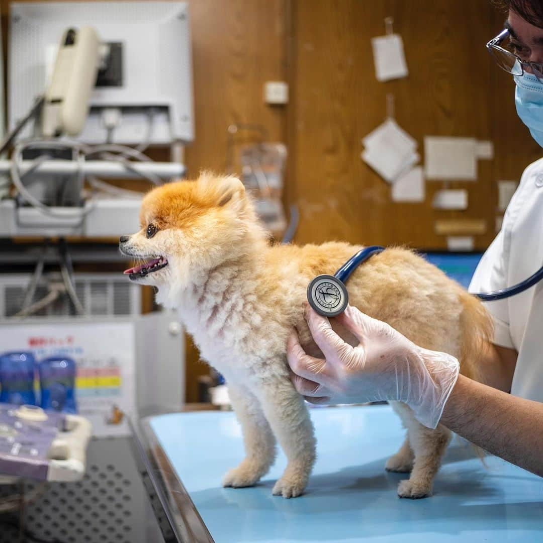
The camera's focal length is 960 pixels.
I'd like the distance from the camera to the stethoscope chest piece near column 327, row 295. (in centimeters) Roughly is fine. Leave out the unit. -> 101
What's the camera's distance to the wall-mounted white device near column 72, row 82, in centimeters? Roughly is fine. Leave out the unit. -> 175
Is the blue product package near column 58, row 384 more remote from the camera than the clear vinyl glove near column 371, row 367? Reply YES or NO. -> YES
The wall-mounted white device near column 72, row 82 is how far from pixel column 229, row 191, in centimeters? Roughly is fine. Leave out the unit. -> 80
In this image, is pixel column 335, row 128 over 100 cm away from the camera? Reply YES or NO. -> YES
